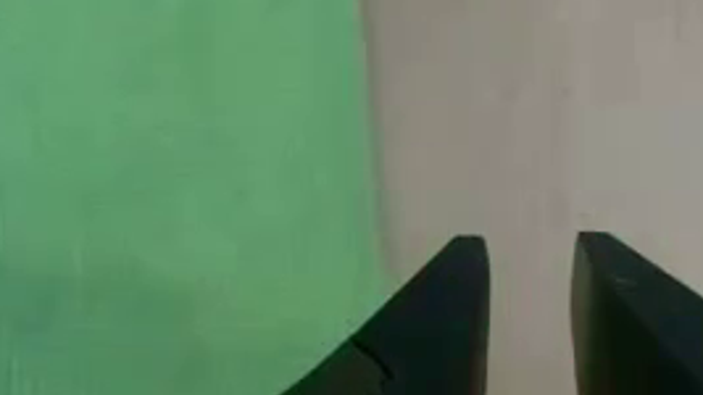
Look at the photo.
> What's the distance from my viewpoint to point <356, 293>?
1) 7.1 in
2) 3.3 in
1) 7.1 in
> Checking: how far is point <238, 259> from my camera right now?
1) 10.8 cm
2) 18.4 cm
2) 18.4 cm
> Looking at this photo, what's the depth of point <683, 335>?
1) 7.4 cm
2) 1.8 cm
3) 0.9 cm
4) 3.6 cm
1) 7.4 cm
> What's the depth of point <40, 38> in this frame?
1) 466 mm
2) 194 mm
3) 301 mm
2) 194 mm
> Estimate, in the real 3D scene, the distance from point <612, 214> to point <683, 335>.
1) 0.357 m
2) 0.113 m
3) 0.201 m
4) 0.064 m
2) 0.113 m
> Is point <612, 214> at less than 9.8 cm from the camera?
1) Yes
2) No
2) No
